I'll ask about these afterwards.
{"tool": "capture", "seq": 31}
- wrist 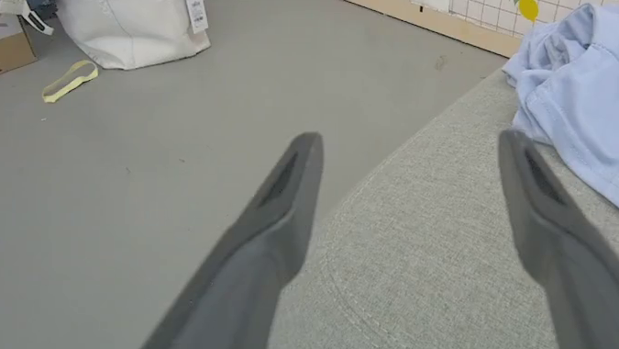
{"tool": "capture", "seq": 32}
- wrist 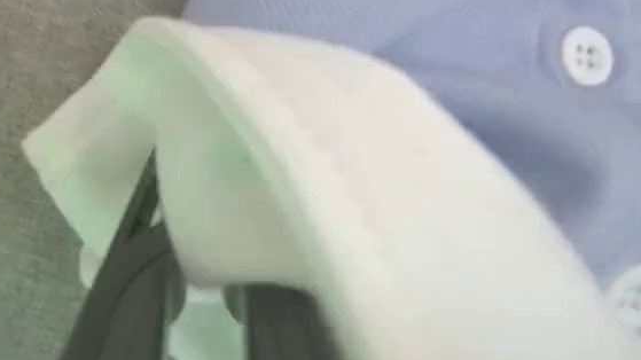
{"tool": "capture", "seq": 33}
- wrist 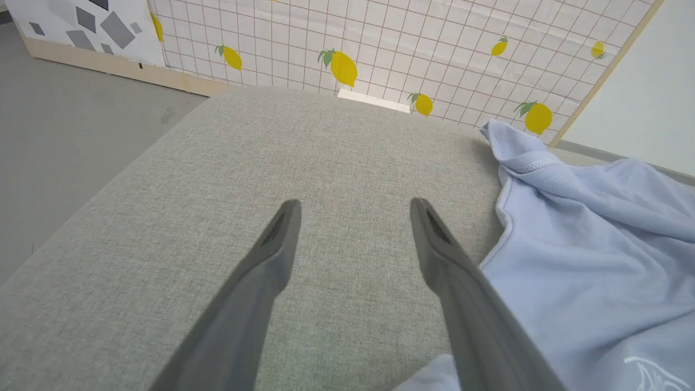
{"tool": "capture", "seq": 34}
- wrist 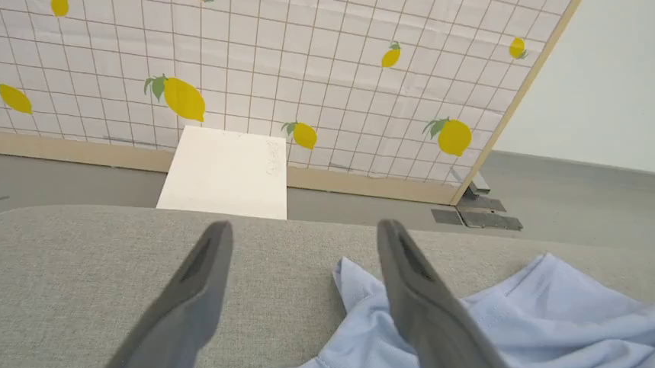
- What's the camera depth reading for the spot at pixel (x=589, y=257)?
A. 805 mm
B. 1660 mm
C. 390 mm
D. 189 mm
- C. 390 mm
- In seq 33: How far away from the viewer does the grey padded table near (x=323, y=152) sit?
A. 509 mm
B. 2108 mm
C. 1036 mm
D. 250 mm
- D. 250 mm
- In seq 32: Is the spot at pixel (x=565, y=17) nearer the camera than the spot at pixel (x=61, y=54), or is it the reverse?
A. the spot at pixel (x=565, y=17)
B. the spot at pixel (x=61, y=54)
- B. the spot at pixel (x=61, y=54)
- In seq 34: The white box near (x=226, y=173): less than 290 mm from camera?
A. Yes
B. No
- B. No
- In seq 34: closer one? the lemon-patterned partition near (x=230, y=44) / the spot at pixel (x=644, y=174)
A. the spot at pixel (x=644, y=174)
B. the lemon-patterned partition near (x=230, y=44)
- B. the lemon-patterned partition near (x=230, y=44)
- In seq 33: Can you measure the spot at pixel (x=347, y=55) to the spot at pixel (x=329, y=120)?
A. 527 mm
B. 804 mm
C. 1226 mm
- A. 527 mm
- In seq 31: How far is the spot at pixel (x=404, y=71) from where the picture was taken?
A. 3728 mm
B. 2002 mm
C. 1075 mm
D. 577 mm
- C. 1075 mm
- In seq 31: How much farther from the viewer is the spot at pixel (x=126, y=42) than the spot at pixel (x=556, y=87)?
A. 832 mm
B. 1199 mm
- A. 832 mm
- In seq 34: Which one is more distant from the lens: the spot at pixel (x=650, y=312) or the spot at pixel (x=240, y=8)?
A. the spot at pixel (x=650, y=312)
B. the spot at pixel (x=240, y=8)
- B. the spot at pixel (x=240, y=8)
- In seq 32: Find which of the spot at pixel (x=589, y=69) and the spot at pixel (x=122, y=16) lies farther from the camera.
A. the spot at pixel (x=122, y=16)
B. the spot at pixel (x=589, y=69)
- B. the spot at pixel (x=589, y=69)
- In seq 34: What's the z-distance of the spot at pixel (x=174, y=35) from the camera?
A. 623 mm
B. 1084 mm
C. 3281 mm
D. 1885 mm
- A. 623 mm
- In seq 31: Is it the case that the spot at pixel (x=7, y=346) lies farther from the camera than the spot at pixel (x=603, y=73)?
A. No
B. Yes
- B. Yes
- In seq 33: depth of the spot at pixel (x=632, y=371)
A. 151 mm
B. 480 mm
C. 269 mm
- A. 151 mm
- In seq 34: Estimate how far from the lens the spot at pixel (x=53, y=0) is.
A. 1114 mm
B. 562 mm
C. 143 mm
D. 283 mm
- B. 562 mm
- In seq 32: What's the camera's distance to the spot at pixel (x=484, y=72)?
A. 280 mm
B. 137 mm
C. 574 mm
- B. 137 mm
